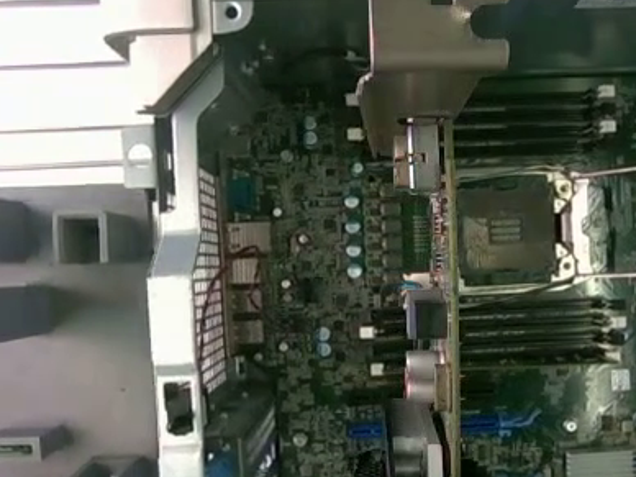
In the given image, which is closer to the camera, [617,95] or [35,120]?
[617,95]

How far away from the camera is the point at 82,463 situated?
0.411m

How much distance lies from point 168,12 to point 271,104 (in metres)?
0.151

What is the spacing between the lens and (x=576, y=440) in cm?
37.2

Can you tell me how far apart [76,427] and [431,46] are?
0.371 meters

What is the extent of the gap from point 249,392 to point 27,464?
162mm

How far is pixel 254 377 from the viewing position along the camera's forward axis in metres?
0.379

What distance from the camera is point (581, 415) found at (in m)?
0.372

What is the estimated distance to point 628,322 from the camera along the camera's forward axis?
373mm

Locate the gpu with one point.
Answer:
(431, 295)

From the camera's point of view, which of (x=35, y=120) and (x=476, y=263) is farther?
(x=35, y=120)

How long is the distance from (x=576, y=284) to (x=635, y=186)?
0.070 m

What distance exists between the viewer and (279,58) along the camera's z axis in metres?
0.342

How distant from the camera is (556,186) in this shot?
1.230 feet

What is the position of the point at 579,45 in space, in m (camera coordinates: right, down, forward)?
(0.137, -0.101, 0.331)

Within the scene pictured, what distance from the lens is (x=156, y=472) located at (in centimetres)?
41.1

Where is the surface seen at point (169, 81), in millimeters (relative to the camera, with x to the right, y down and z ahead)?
(-54, -58, 250)

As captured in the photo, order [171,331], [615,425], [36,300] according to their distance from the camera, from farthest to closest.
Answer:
[36,300], [615,425], [171,331]
